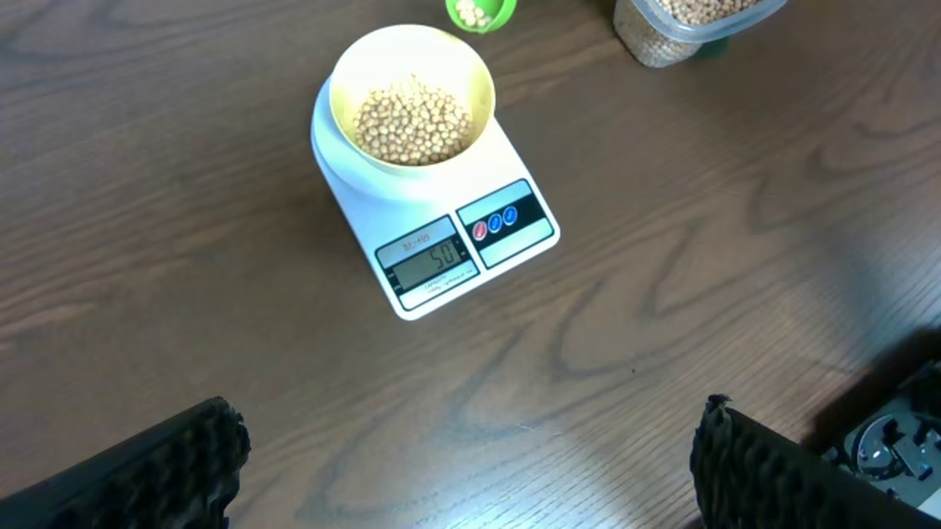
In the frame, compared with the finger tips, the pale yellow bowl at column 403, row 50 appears higher.
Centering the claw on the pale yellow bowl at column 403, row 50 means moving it 5.5 centimetres left and 5.9 centimetres up.
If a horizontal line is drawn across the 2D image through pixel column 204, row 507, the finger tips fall above it.
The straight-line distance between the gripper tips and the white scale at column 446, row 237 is 29.3 centimetres.
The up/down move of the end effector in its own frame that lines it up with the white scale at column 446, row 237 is 7.6 centimetres down.
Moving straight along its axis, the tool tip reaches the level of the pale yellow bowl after 33.2 centimetres.
